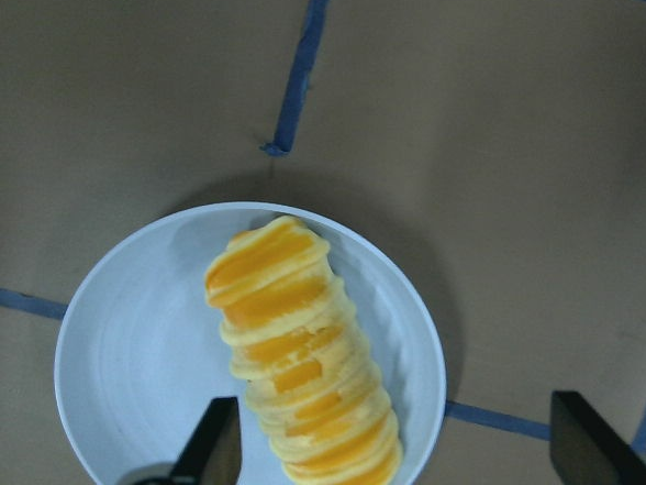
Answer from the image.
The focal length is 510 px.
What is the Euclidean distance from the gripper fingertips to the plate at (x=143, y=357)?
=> The plate at (x=143, y=357) is 17.8 centimetres away.
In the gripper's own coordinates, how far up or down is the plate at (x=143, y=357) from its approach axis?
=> Move the gripper 3.1 centimetres down.
